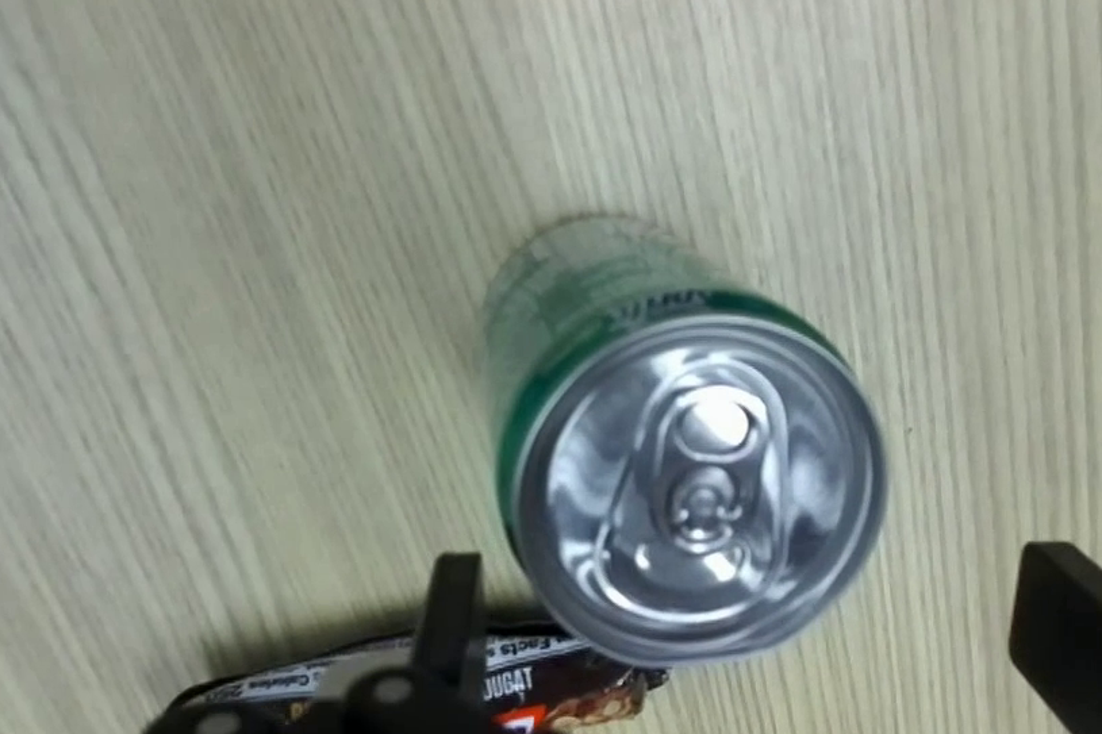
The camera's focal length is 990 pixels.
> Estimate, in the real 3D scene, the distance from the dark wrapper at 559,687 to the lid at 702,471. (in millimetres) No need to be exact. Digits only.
127
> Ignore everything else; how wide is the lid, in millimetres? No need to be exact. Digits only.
52
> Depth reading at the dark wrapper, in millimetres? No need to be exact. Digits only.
250
